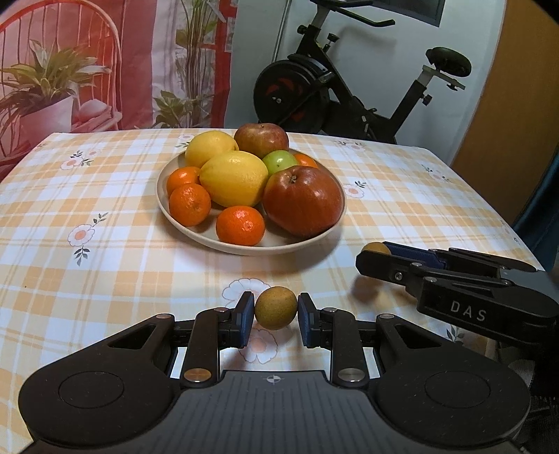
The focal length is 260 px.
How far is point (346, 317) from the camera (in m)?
0.101
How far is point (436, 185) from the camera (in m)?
0.399
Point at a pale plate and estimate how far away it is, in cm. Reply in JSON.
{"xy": [280, 237], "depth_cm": 24.2}
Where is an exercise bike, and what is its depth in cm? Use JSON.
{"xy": [292, 89], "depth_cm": 120.7}
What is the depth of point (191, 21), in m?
0.574
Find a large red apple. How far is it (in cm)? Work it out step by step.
Pixel: (301, 199)
Opposite edges: (270, 176), (336, 222)
Apparent size = √((336 − 270)² + (222 − 176)²) = 80 px
True size ≈ 6.9 cm
Depth = focal length × true size / apparent size = 260 × 6.9 / 80 = 22.4 cm
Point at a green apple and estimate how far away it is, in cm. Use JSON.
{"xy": [280, 160], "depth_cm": 25.8}
